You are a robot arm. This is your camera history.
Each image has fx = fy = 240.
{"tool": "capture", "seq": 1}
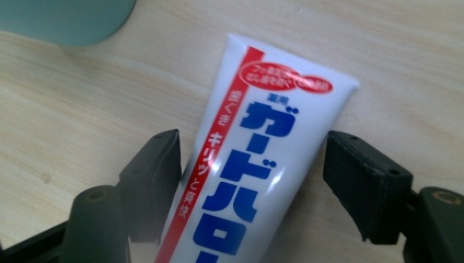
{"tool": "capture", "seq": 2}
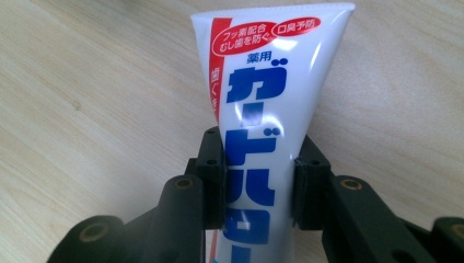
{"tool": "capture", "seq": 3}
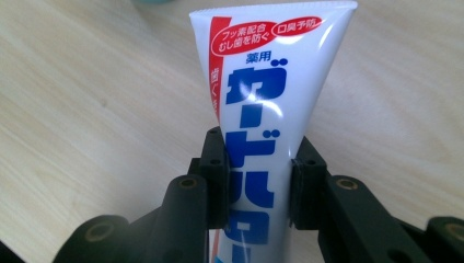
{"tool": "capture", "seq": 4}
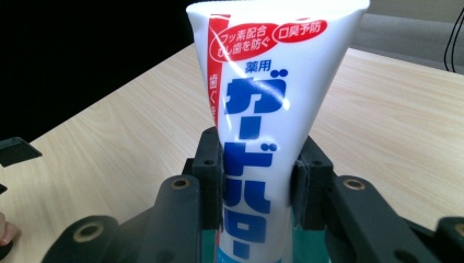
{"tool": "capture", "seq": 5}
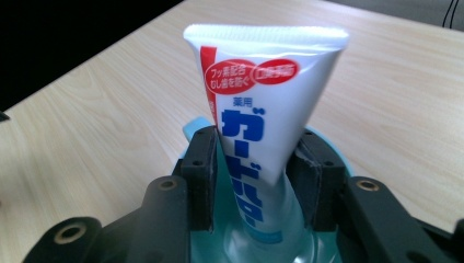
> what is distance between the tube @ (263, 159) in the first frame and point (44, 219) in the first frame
5.3 inches
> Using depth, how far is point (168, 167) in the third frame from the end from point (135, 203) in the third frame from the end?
1.5 inches
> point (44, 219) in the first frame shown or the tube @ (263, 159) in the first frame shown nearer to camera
the tube @ (263, 159) in the first frame shown
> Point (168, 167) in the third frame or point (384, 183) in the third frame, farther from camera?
point (168, 167) in the third frame
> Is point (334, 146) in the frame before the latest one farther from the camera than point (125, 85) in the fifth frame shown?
no
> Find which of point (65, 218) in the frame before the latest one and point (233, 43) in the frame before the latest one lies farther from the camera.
point (65, 218) in the frame before the latest one
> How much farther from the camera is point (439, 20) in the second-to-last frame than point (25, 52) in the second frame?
35.8 inches
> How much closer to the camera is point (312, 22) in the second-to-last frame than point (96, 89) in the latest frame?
11.3 inches
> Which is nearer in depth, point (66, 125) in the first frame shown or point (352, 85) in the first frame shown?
point (352, 85) in the first frame shown
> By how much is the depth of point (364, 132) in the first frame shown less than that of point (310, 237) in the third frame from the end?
1.7 inches
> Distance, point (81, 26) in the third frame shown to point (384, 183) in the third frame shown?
9.2 inches
